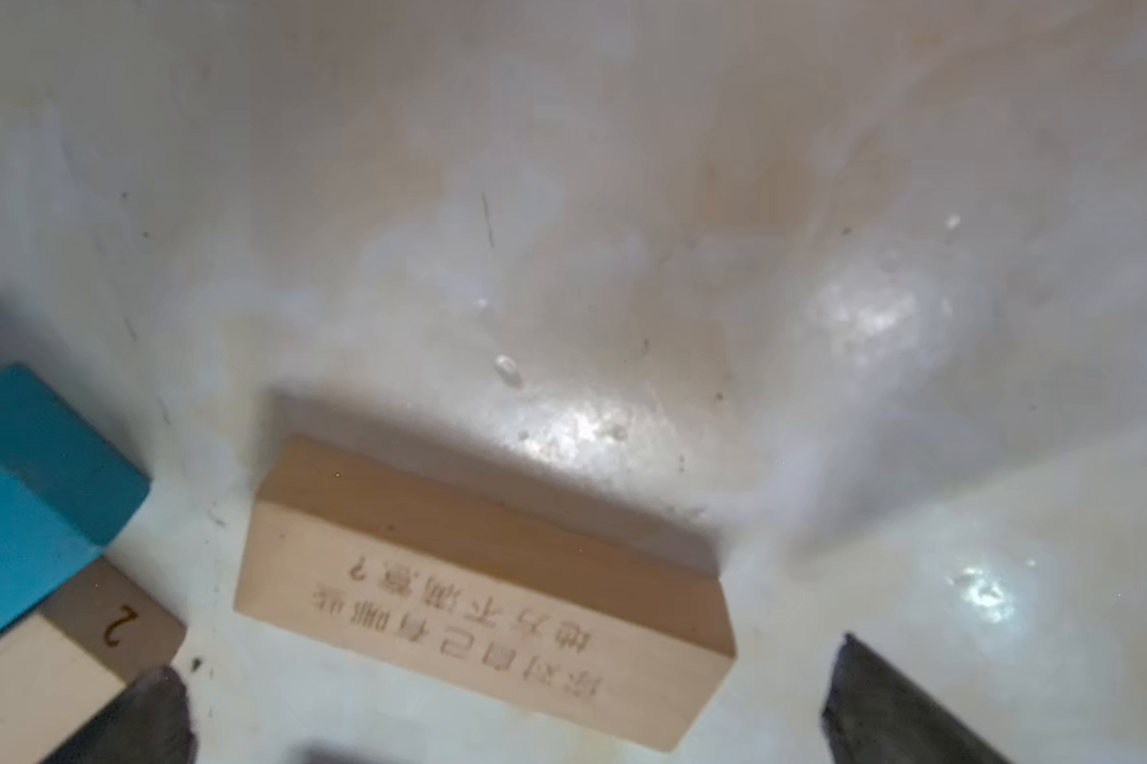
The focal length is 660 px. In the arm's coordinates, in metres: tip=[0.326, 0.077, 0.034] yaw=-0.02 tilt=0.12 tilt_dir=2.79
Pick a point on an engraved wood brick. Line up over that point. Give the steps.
Engraved wood brick: pixel (398, 569)
Going straight down, the gripper lands at: (524, 643)
Error right in the picture ≈ -0.018 m
Error up in the picture ≈ 0.013 m
Picture right, in the arm's axes = (cos(yaw), sin(yaw)) = (cos(-0.02), sin(-0.02)) = (1.000, -0.020)
Picture up, in the arm's axes = (-sin(yaw), cos(yaw)) = (0.020, 1.000)
Move = error right × picture right + error up × picture up = -0.018 × (1.000, -0.020) + 0.013 × (0.020, 1.000) = (-0.018, 0.013) m
Goal = tip + move = (0.326, 0.077) + (-0.018, 0.013) = (0.308, 0.090) m
Distance to move = √((-0.018)² + 0.013²) = 0.022 m
Lined up before the move (within 0.02 m)? 0.022 ≥ 0.02, so no
